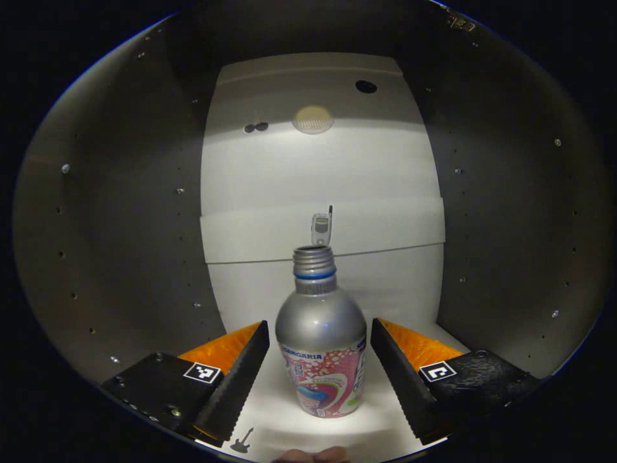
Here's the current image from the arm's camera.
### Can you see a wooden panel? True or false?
False

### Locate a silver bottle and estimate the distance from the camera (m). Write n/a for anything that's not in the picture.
(321, 337), 0.10 m

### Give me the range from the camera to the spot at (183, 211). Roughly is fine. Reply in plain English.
The spot at (183, 211) is at a depth of 0.22 m.

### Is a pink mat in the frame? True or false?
False

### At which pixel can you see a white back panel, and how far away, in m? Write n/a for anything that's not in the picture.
(319, 173), 0.25 m

